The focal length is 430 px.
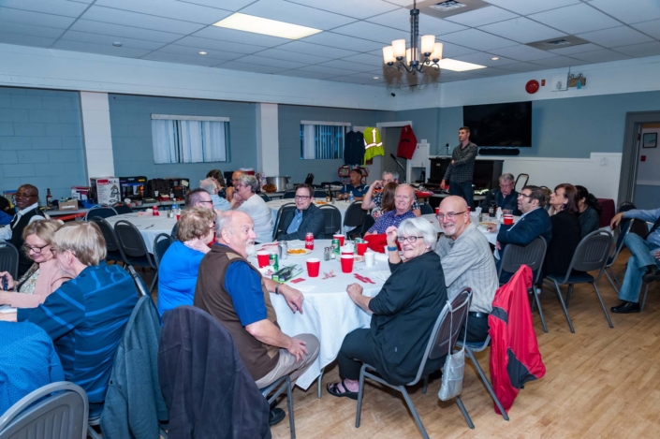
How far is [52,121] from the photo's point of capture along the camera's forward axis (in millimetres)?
6648

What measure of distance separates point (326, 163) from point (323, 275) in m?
7.58

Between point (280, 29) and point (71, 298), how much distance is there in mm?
4422

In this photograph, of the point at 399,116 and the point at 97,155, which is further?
the point at 399,116

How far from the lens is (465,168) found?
7262 mm

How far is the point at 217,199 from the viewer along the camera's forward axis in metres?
4.95

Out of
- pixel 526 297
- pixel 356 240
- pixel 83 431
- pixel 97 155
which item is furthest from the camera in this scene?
pixel 97 155

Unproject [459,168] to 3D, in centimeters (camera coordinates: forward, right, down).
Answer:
(732, 217, -85)

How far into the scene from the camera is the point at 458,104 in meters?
9.61

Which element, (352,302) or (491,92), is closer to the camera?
(352,302)

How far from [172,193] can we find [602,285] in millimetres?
6568

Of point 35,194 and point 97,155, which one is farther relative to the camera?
point 97,155

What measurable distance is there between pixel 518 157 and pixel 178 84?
21.6ft

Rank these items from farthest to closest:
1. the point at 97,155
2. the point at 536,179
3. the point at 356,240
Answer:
the point at 536,179, the point at 97,155, the point at 356,240

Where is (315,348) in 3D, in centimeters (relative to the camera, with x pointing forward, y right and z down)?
(252, -8, 75)

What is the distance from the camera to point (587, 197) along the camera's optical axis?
4844mm

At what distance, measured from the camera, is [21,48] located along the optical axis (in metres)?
5.92

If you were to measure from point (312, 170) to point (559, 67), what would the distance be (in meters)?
5.28

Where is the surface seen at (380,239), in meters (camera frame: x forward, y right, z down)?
(3.58, 0.42, 0.16)

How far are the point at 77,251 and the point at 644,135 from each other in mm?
11118

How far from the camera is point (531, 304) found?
4.60 meters

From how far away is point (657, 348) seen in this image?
3.65 m

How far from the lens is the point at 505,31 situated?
5340 mm
